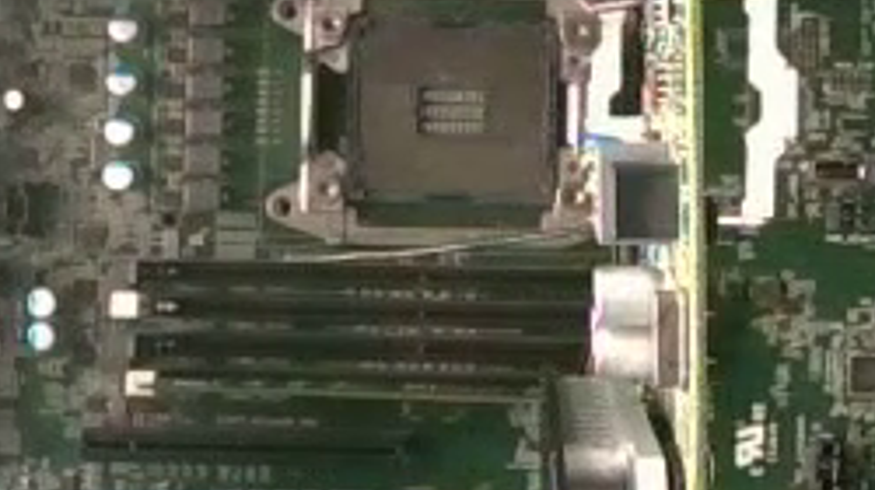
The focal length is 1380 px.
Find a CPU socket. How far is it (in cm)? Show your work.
Location: (442, 85)
Edge pixels: (302, 107), (582, 117)
Size in pixels = √((582 − 302)² + (117 − 107)²) = 280 px
Actual size ≈ 7.9 cm
Depth = focal length × actual size / size in pixels = 1380 × 7.9 / 280 = 38.9 cm
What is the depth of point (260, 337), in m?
0.387
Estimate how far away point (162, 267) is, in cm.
38.4
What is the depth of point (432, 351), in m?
0.389
